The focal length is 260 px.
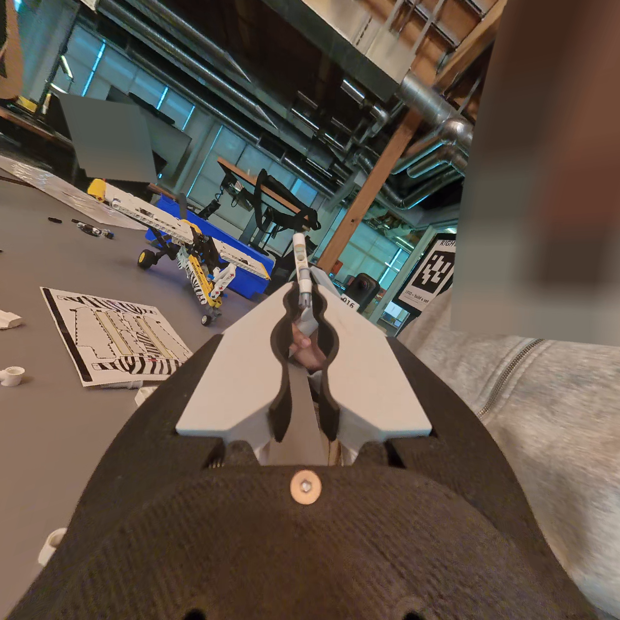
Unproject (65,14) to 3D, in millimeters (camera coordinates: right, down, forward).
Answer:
(-4064, -4923, 4327)

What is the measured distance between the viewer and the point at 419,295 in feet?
2.977

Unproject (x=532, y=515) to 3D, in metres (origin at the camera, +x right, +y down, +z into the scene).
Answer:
(0.043, 0.039, 0.050)

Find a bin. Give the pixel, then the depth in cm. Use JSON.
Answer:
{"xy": [243, 282], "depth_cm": 61.1}

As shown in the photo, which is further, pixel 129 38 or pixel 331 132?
pixel 129 38

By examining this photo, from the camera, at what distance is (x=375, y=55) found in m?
2.211

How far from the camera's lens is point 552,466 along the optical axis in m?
0.198

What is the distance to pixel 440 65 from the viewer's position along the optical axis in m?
2.707

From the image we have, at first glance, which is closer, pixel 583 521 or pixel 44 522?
pixel 44 522

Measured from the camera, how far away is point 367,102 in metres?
2.676

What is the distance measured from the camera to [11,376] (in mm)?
142

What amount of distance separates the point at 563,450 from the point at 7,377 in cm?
36.9

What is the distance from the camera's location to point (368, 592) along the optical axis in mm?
39

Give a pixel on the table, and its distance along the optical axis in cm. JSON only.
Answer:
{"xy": [50, 268], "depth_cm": 27.4}

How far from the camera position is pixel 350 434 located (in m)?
0.071

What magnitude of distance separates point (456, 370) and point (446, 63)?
3622 millimetres

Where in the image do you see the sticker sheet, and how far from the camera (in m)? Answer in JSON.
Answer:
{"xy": [114, 335], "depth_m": 0.226}

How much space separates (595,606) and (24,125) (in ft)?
9.062

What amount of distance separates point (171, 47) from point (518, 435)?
6481mm

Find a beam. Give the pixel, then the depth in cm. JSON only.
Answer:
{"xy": [300, 265], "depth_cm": 15.1}

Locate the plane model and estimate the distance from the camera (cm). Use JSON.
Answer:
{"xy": [188, 248], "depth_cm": 41.9}

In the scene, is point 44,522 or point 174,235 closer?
point 44,522
